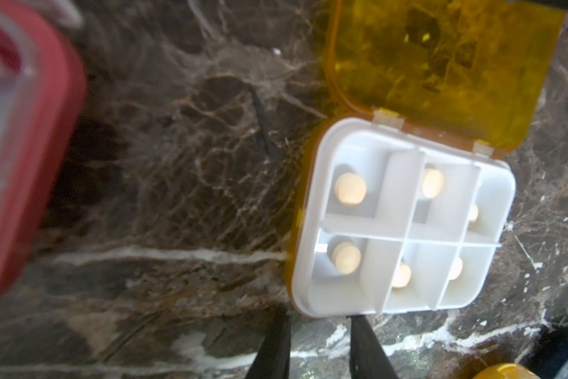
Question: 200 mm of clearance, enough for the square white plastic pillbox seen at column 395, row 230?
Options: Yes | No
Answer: Yes

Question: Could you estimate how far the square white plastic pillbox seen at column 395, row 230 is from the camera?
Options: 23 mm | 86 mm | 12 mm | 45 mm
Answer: 86 mm

